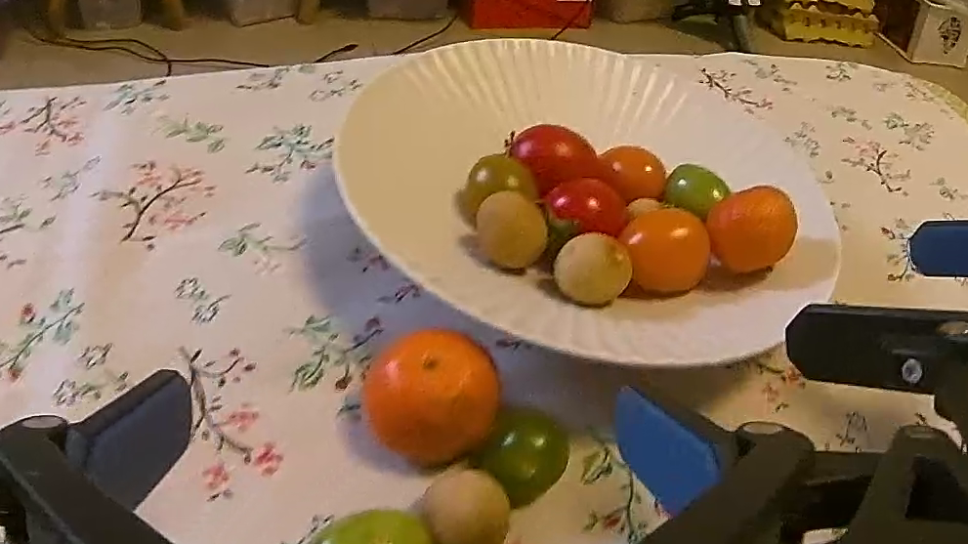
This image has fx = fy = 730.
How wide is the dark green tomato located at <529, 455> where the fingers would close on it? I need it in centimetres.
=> Somewhere near 2.5 cm.
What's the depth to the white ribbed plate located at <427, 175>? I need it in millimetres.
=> The depth is 301 mm.
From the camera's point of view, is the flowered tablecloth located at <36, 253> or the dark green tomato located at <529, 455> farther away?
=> Farther: the flowered tablecloth
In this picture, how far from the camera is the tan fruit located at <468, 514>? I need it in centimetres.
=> Close to 19.3 cm.
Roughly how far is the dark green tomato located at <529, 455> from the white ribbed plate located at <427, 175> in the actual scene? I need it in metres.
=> 0.132 m
